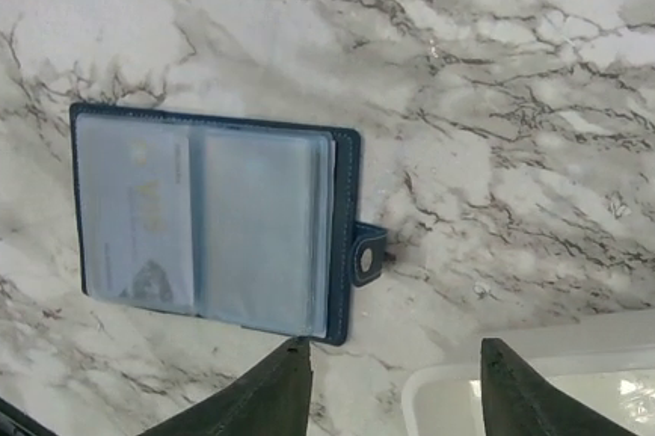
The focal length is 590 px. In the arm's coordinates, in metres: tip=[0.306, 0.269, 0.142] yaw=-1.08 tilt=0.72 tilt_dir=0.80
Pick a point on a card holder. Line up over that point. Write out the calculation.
Card holder: at (219, 218)
Going straight down, the gripper lands at: (477, 267)
Offset right in the image ≈ -0.123 m
Offset up in the image ≈ 0.023 m
Image right, in the arm's axes = (cos(yaw), sin(yaw)) = (cos(-1.08), sin(-1.08)) = (0.471, -0.882)
Image up, in the arm's axes = (-sin(yaw), cos(yaw)) = (0.882, 0.471)
Move = offset right × image right + offset up × image up = -0.123 × (0.471, -0.882) + 0.023 × (0.882, 0.471) = (-0.038, 0.119) m
Goal = tip + move = (0.306, 0.269) + (-0.038, 0.119) = (0.268, 0.388) m
Distance to move = √((-0.038)² + 0.119²) = 0.125 m
Lined up before moving (within 0.02 m)? 0.125 ≥ 0.02, so no
